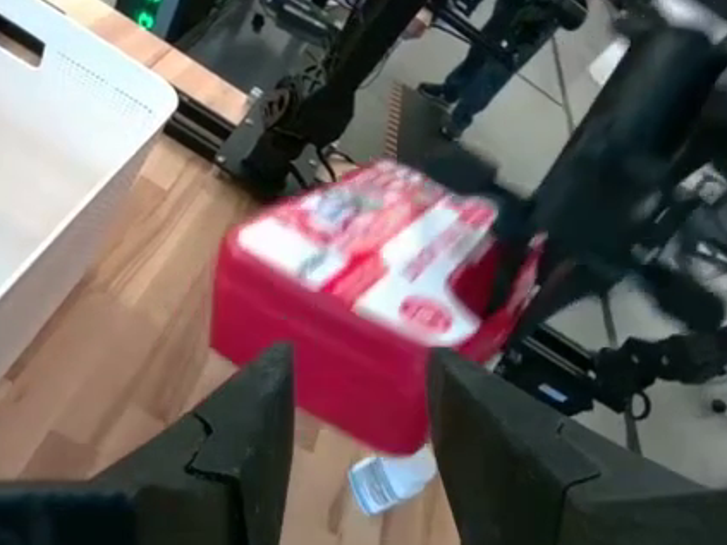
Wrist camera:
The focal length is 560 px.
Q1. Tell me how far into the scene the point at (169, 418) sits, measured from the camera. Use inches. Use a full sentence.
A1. The distance from the camera to the point at (169, 418) is 19 in.

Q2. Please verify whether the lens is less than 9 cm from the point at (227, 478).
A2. yes

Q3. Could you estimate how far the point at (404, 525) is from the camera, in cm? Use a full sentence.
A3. The point at (404, 525) lies at roughly 55 cm from the camera.

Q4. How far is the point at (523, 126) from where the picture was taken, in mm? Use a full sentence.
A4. The depth of the point at (523, 126) is 3741 mm.

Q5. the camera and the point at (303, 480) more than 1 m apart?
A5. no

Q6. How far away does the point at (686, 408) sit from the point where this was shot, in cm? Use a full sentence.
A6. The z-distance from the camera to the point at (686, 408) is 300 cm.

